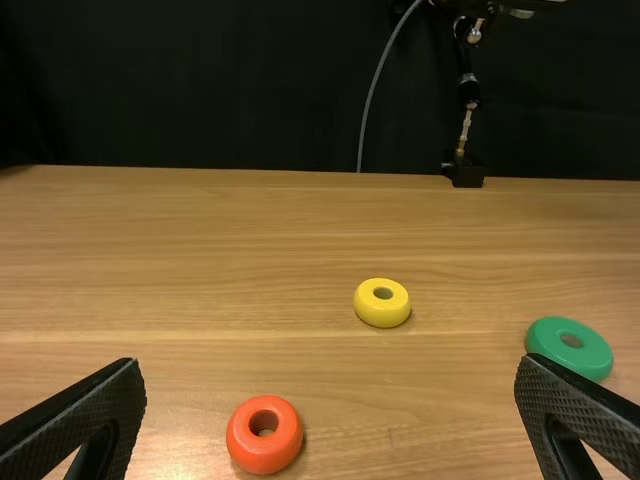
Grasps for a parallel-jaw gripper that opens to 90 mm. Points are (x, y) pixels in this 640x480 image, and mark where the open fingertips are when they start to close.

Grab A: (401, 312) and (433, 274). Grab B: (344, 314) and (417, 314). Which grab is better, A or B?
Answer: B

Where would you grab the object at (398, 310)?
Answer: [[340, 301], [421, 317]]

